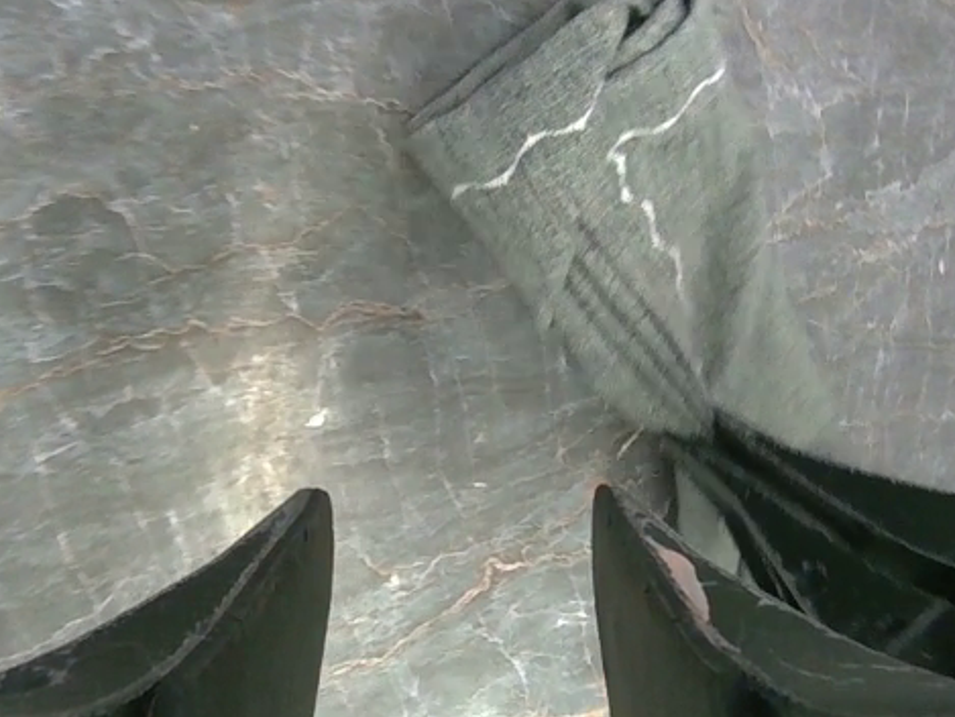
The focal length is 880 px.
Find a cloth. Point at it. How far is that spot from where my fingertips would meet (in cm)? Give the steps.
Where the fingertips would meet: at (458, 508), depth ≈ 14.9 cm
Cloth: at (579, 145), depth ≈ 24.0 cm
Ahead = object depth − fingertip depth = 24.0 − 14.9 = 9.1 cm
Right of the fingertips ≈ 3.2 cm
Down from the fingertips ≈ -8.7 cm
Distance = √(ahead² + right² + down²) = √(9.1² + 3.2² + (-8.7)²) = 13.0 cm
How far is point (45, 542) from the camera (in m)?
0.22
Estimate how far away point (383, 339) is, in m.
0.25
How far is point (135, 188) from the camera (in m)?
0.21
